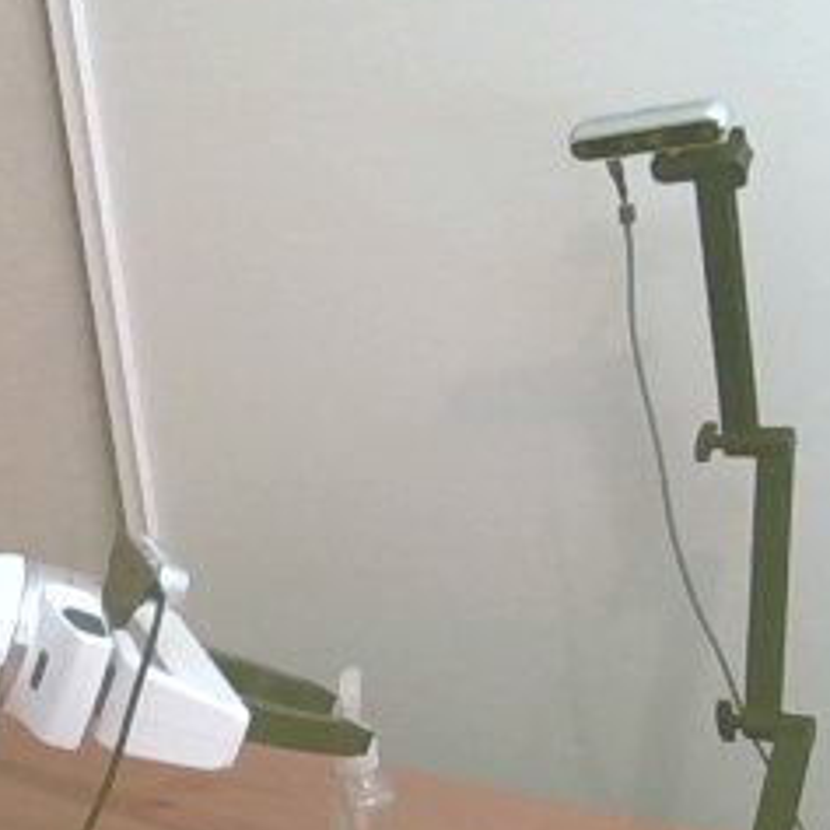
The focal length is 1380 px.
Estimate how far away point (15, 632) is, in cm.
67.2
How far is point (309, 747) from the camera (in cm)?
80.4
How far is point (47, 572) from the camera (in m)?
0.778
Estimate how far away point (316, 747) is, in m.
0.806
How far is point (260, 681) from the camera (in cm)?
86.2
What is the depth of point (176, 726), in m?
0.719
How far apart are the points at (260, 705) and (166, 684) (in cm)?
8.6
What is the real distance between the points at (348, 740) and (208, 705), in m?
0.128
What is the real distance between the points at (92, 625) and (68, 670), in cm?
3.3
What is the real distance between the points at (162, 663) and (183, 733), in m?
0.063
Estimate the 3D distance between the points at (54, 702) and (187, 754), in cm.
7.5
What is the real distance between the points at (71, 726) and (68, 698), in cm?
1.5
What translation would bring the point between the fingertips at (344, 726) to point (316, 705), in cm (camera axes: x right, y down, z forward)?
-1.6, -1.0, 2.3
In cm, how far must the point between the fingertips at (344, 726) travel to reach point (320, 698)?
3.0
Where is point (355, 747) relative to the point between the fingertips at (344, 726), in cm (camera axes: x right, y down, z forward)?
0.3, 0.8, -3.5
